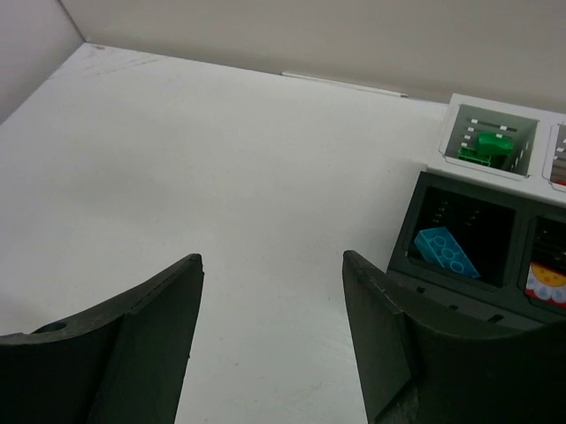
The straight-line distance between the gripper tips and the green lego @ (490,145) is 307 mm.
